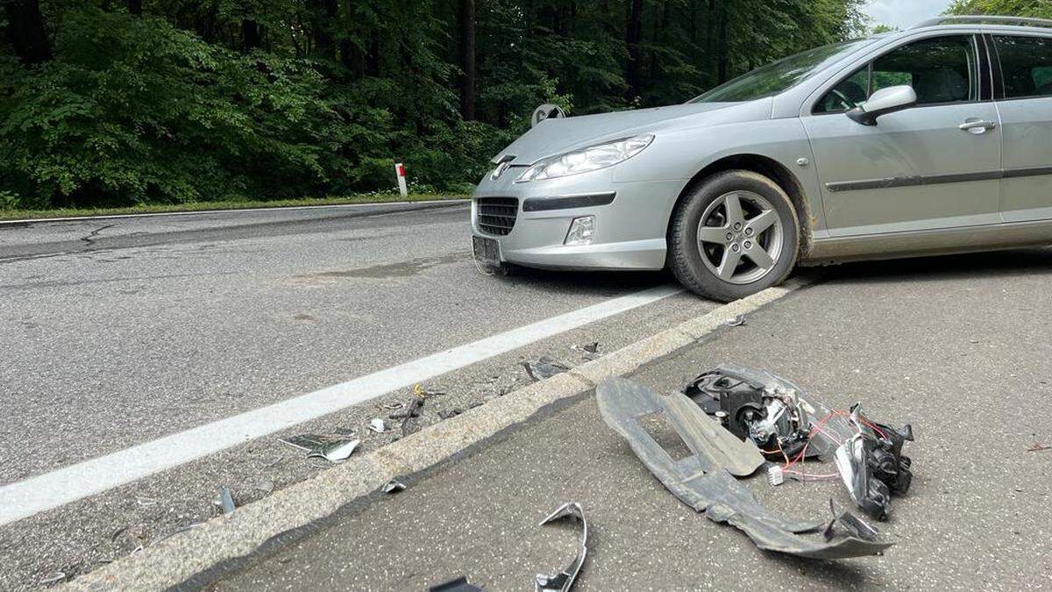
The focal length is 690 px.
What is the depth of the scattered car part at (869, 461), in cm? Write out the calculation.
Edge pixels: (861, 403), (861, 511)
Real size ~ 28.5 cm
Size in the image = 511 - 403 = 108 px
Distance from the camera = focal length * real size / size in the image = 690 * 28.5 / 108 = 182.1 cm
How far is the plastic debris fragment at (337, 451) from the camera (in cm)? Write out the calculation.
Edge pixels: (308, 456), (360, 440)
Real size ~ 16.4 cm
Size in the image = sqrt((360 - 308)**2 + (456 - 440)**2) = 54 px
Distance from the camera = focal length * real size / size in the image = 690 * 16.4 / 54 = 209.6 cm
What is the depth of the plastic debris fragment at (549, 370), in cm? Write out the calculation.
Edge pixels: (530, 378), (570, 366)
Real size ~ 17.4 cm
Size in the image = sqrt((570 - 530)**2 + (378 - 366)**2) = 42 px
Distance from the camera = focal length * real size / size in the image = 690 * 17.4 / 42 = 285.9 cm
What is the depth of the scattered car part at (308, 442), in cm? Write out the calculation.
Edge pixels: (281, 442), (330, 442)
Real size ~ 15.3 cm
Size in the image = 330 - 281 = 49 px
Distance from the camera = focal length * real size / size in the image = 690 * 15.3 / 49 = 215.4 cm
